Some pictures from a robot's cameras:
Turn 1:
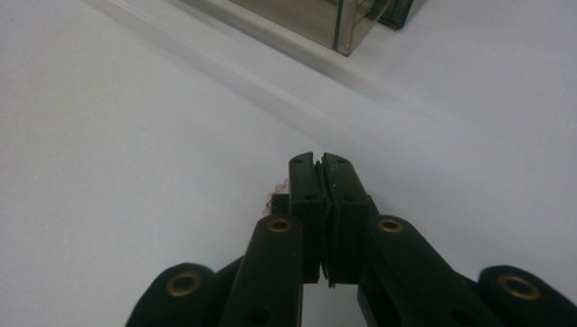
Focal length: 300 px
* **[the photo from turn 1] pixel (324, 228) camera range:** 0.080 m
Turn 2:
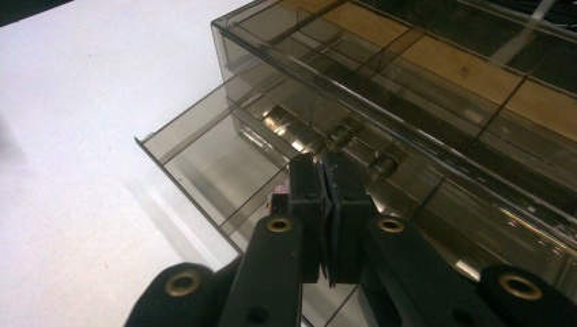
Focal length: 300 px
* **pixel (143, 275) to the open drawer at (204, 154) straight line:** 0.101 m
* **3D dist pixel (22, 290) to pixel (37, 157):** 0.114 m
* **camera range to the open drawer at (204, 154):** 0.248 m
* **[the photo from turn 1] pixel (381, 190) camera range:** 0.137 m
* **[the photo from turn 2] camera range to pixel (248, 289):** 0.052 m
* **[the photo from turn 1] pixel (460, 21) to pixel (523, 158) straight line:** 0.100 m
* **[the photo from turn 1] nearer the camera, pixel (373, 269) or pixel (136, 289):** pixel (373, 269)
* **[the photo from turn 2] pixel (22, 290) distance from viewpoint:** 0.189 m
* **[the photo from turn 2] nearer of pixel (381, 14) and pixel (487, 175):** pixel (487, 175)
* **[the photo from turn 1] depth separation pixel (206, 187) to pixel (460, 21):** 0.051 m
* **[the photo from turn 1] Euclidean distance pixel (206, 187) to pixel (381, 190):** 0.081 m
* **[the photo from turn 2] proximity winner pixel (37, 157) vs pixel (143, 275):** pixel (143, 275)
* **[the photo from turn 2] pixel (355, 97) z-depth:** 0.138 m
